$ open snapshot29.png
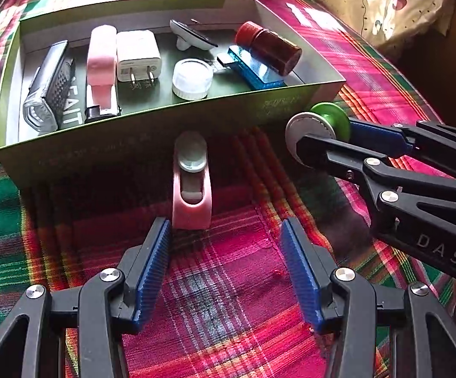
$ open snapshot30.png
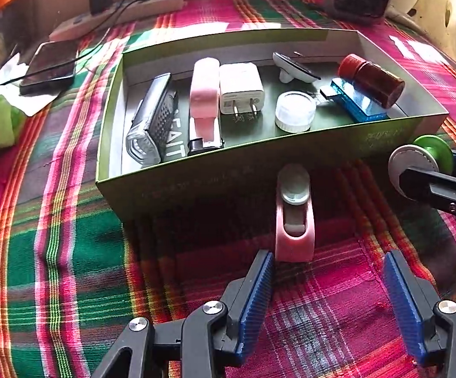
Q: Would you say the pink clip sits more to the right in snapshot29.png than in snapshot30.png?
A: no
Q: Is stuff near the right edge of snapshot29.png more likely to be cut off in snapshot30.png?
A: yes
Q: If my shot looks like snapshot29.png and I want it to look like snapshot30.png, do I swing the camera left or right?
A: left
